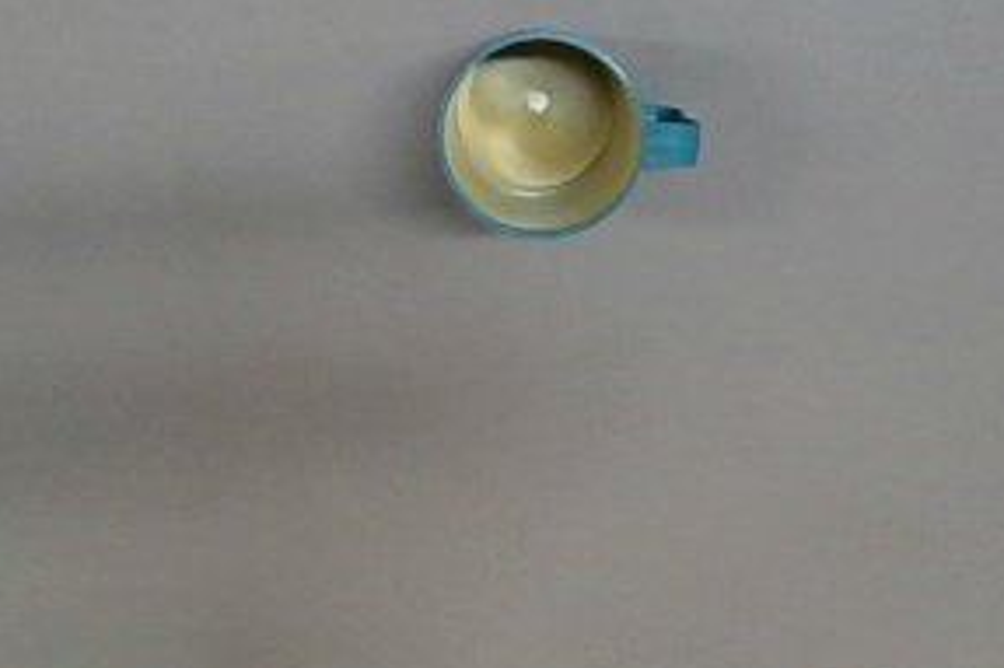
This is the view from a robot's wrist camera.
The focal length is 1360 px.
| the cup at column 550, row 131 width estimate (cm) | 10 |
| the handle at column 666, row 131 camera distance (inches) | 24 |
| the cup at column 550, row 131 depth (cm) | 62 |
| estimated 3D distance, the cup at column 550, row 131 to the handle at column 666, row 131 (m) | 0.05 |
